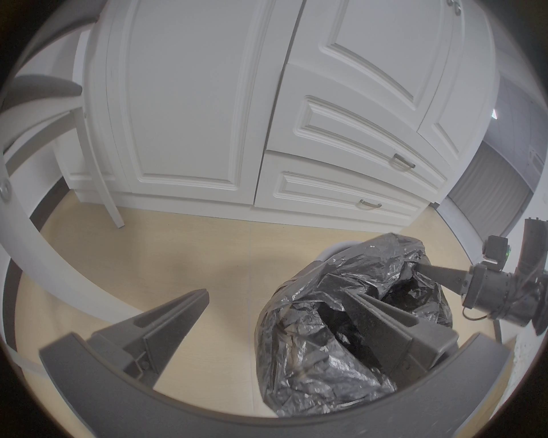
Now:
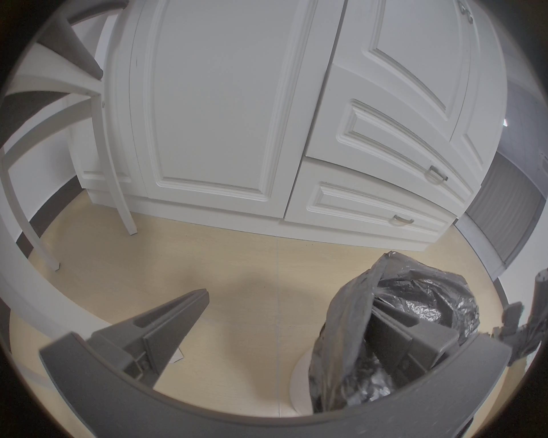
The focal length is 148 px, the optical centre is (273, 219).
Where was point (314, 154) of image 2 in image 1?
[274, 147]
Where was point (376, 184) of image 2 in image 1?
[338, 171]
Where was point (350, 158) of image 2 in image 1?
[309, 149]
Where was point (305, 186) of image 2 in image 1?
[270, 176]
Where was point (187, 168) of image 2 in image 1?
[164, 164]
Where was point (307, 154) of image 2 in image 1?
[268, 147]
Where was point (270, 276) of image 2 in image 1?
[243, 256]
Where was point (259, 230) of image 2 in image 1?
[234, 216]
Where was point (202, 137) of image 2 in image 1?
[174, 137]
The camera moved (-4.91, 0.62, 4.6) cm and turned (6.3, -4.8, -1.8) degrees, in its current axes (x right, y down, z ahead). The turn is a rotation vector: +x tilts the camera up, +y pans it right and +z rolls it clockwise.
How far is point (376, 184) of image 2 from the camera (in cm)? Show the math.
In image 1: (338, 171)
Lens distortion: too large to triangulate
Estimated depth ≈ 32.1 cm
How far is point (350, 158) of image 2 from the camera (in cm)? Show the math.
In image 1: (309, 149)
Lens distortion: too large to triangulate
Estimated depth ≈ 27.9 cm
